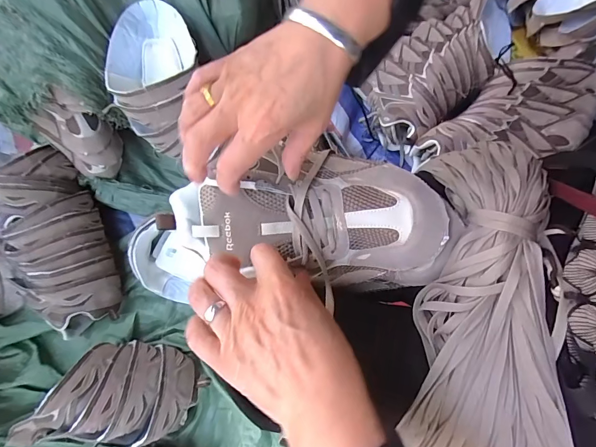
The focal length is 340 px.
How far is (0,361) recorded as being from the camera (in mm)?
803

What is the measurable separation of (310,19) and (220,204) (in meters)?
0.163

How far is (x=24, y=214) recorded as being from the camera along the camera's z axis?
73.6 cm

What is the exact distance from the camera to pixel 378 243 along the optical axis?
11.76 inches

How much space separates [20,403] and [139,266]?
0.388 meters

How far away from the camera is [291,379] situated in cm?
20.7

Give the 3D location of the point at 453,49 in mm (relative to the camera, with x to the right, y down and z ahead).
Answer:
(356, -398, 747)

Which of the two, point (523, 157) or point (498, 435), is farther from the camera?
point (523, 157)

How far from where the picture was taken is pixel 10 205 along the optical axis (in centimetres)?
72.5

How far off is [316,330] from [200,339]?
77 millimetres

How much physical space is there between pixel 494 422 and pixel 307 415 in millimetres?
163

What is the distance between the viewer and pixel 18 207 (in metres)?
0.730

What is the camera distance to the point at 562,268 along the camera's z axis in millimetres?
270

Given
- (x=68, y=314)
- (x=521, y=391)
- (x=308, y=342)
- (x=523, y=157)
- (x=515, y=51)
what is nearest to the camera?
(x=308, y=342)

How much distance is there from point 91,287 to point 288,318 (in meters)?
0.672

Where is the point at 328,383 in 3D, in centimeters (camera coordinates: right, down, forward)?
(1.8, 9.5, 20.1)

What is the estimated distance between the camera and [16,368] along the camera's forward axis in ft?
2.569

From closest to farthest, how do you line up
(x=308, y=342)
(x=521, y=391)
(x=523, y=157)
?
(x=308, y=342)
(x=521, y=391)
(x=523, y=157)

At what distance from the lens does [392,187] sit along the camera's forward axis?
29.2cm

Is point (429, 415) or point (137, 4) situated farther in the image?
point (137, 4)

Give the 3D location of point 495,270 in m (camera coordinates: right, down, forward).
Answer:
(0.160, 0.038, 0.264)

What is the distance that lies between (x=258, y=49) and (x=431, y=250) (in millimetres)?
208

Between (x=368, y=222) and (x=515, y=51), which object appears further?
(x=515, y=51)
